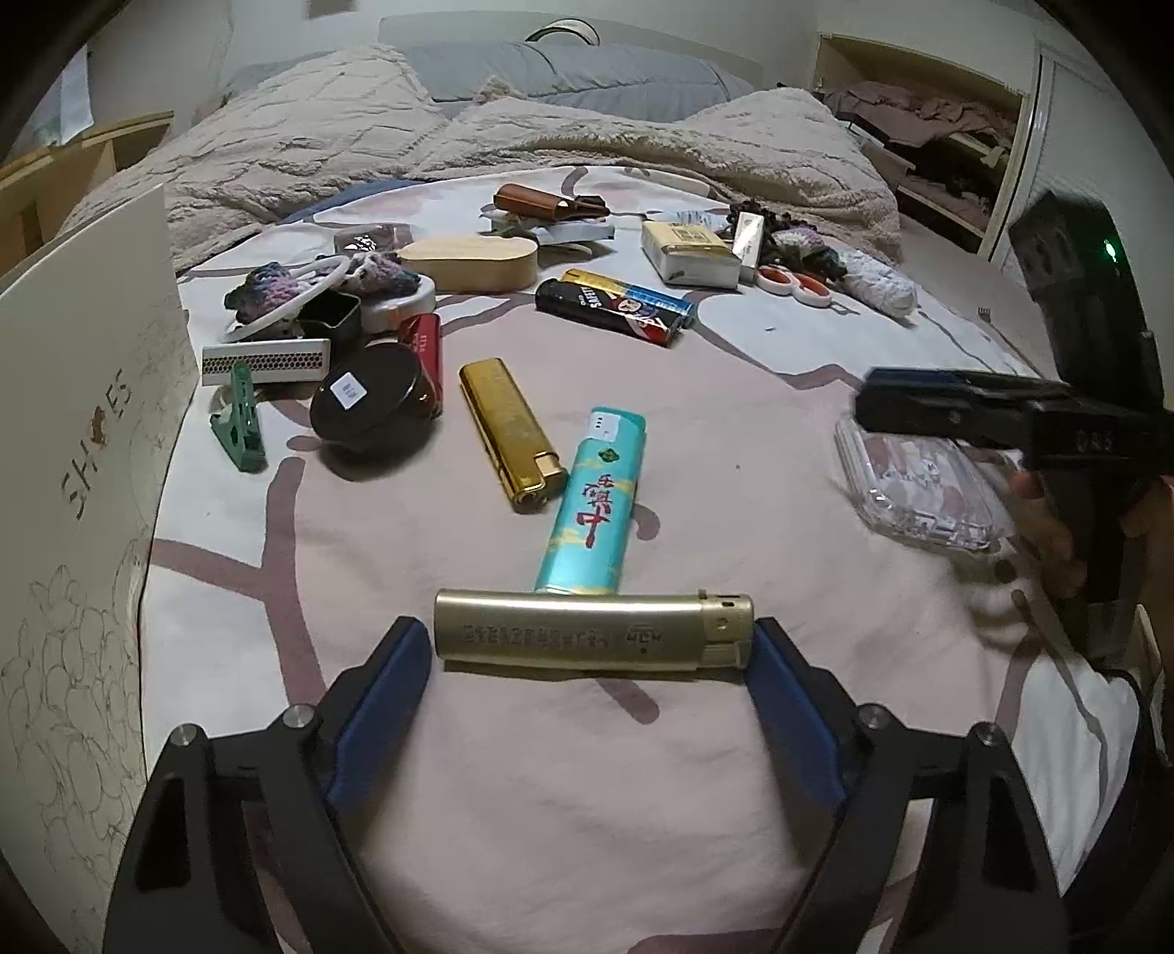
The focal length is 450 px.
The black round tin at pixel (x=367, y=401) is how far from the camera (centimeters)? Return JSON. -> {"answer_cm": 14.4}
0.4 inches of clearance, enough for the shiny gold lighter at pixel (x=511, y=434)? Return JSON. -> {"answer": false}
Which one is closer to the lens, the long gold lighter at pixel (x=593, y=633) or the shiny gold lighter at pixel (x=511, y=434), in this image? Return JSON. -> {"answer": "long gold lighter"}
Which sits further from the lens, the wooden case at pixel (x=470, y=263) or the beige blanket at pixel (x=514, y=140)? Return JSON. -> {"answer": "beige blanket"}
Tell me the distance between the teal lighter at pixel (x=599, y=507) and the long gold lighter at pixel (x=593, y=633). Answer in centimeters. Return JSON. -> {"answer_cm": 4.2}
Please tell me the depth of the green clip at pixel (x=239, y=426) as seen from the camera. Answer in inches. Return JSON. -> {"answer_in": 5.3}
